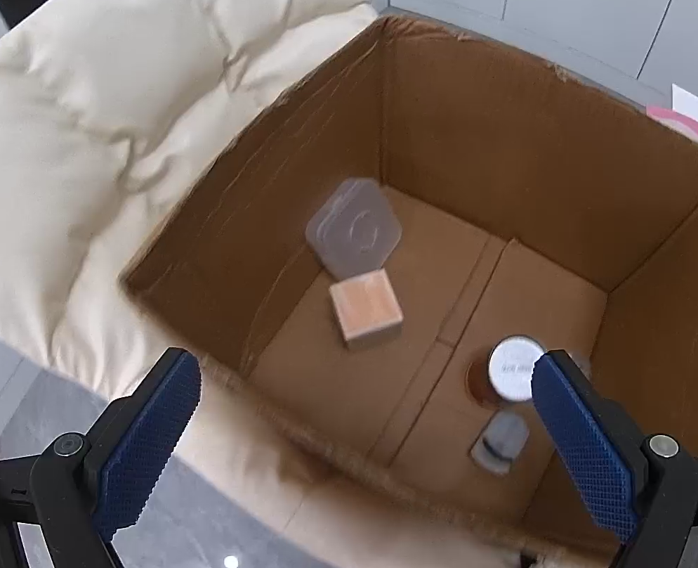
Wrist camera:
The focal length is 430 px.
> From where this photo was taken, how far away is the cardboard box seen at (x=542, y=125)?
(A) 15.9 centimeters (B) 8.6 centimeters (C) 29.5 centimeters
C
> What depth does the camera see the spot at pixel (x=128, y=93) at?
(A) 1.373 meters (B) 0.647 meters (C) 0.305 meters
C
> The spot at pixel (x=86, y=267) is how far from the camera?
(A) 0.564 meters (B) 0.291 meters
B
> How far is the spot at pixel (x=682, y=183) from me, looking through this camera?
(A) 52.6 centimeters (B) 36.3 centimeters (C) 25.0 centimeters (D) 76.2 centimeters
C
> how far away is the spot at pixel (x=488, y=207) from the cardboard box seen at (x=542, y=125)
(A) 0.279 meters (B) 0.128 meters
B
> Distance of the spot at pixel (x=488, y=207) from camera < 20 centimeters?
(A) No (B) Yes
A
